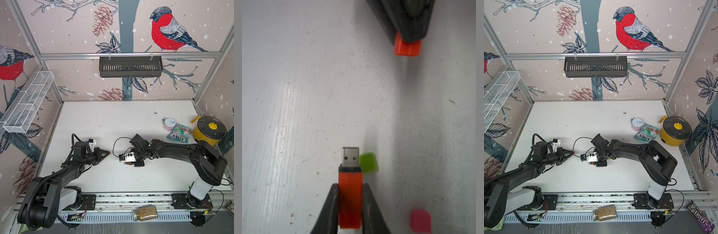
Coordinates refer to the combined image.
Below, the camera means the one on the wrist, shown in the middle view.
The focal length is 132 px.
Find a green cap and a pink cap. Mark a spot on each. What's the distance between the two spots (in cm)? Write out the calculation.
Green cap: at (368, 162), depth ~ 13.6 cm
Pink cap: at (421, 220), depth ~ 13.3 cm
Difference in the image plane ~ 7.5 cm
Depth difference = 13.6 - 13.3 = 0.3 cm
Total distance = sqrt(difference in the image plane**2 + depth difference**2) = sqrt(7.5**2 + 0.3**2) = 7.5 cm
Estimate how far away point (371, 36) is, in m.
0.17
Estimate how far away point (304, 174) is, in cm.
13.6
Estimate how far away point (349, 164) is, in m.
0.10
